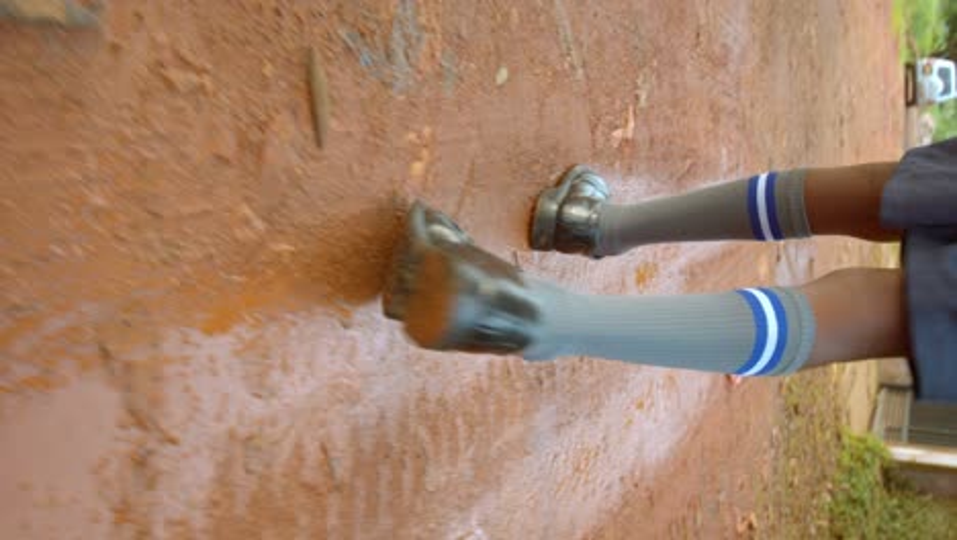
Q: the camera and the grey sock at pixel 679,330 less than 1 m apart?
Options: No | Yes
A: No
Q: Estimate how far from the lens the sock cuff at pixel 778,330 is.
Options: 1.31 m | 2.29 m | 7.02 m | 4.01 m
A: 1.31 m
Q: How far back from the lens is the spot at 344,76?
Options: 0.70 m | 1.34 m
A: 1.34 m
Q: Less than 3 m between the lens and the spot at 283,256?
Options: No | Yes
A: Yes
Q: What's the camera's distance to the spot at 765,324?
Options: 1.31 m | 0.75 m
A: 1.31 m
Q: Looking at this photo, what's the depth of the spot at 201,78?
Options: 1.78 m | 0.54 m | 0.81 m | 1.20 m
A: 1.20 m
